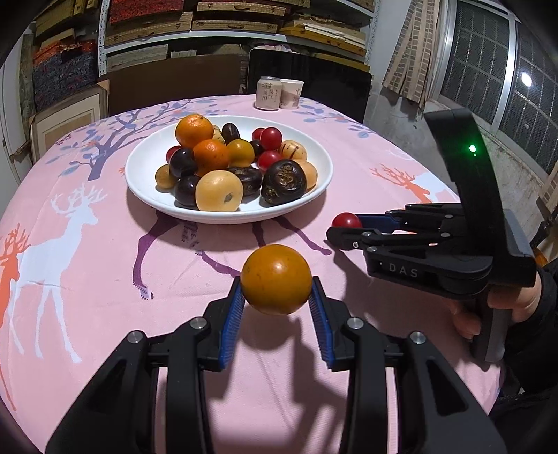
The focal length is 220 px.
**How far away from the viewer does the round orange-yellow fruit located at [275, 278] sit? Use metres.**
0.098

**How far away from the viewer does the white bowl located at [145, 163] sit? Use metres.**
0.226

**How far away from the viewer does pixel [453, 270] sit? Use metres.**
0.082

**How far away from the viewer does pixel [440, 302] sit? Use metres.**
0.163

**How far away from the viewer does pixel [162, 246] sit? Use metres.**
0.173

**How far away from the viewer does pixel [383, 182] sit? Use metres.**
0.307

